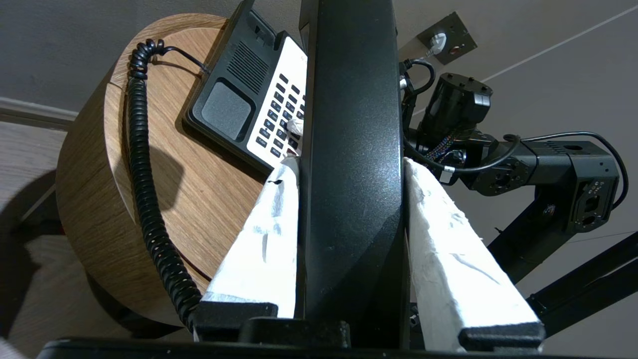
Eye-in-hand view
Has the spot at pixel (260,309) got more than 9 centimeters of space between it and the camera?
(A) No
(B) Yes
A

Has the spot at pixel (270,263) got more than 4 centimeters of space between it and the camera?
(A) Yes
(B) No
A

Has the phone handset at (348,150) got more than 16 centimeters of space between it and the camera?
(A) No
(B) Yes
A

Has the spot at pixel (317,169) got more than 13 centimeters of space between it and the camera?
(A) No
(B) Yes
A

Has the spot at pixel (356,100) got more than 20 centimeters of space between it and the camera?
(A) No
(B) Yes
A

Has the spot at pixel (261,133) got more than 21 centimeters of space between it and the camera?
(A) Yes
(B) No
A

